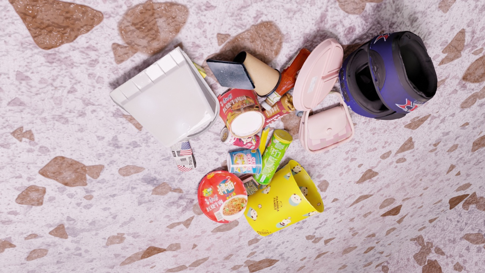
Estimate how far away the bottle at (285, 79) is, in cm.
101.7
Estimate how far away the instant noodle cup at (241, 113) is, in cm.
104.1
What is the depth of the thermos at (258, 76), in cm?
97.2
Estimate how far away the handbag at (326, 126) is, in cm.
121.6
